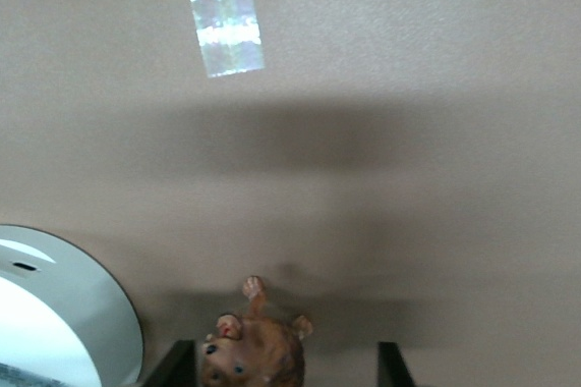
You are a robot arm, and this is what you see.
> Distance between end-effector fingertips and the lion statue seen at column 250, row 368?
~4.1cm.
